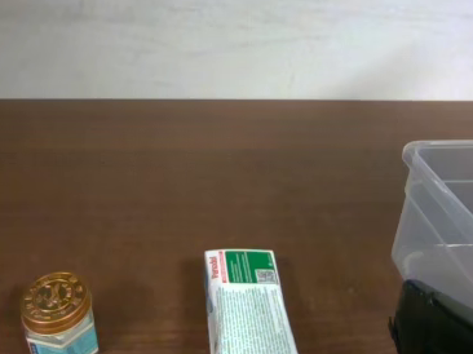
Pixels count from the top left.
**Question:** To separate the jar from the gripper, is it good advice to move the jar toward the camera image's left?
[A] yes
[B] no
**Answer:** A

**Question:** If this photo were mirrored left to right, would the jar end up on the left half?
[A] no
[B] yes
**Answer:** A

